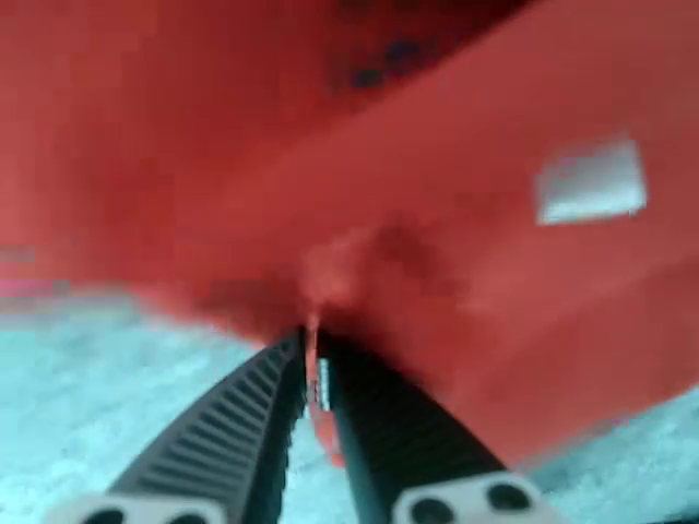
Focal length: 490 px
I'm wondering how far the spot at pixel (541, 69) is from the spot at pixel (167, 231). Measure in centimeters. 7.8
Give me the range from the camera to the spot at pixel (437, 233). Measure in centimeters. 11.0
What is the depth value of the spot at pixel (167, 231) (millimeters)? 100
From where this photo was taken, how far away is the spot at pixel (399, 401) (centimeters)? 10.2
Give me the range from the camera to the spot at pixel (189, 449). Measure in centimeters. 8.7
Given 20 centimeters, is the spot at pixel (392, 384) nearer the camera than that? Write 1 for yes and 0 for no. 1
